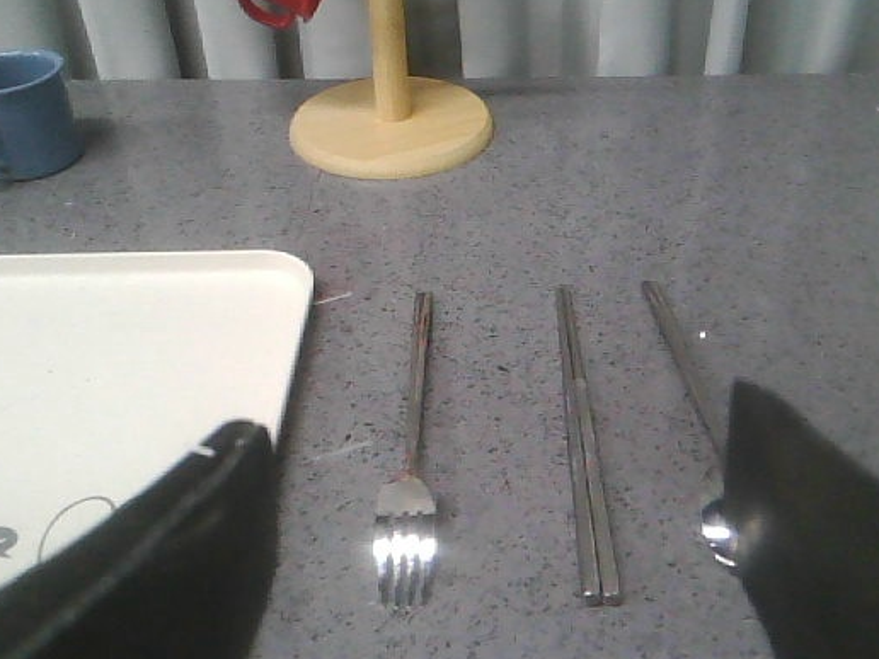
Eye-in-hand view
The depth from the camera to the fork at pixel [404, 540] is thirteen inches.
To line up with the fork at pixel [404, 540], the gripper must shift left.
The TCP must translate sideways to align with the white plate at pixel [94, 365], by eight inches to the left.
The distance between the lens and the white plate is sixteen inches.
